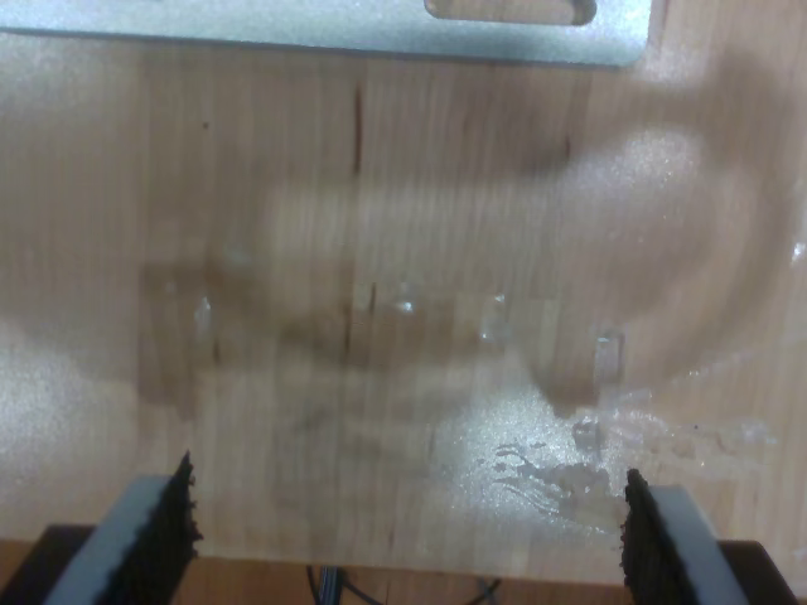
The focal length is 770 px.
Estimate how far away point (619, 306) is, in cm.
16.6
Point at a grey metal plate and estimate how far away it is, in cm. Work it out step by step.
Position in the image: (317, 30)
Edge pixels: (22, 33), (647, 33)
Apparent size = 647 − 22 = 625 px
Physical size ≈ 11.9 cm
Depth = focal length × physical size / apparent size = 770 × 11.9 / 625 = 14.7 cm
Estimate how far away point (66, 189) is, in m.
0.157
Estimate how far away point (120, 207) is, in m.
0.158
